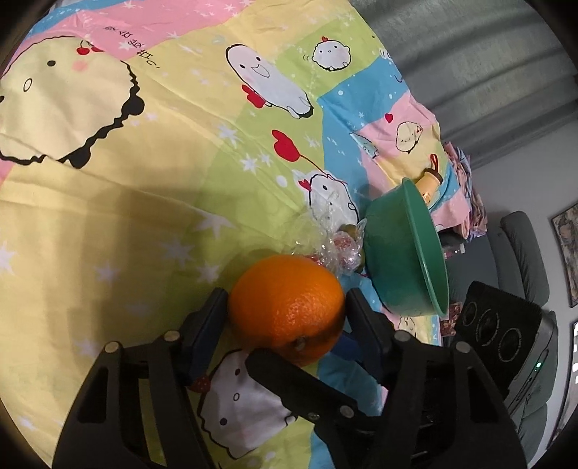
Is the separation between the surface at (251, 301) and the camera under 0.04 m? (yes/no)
No.
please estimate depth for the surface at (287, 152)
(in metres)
0.221
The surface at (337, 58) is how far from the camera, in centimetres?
32.6
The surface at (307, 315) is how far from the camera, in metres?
0.093
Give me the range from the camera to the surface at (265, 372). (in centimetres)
8.2
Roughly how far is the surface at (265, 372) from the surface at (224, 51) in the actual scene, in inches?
13.1
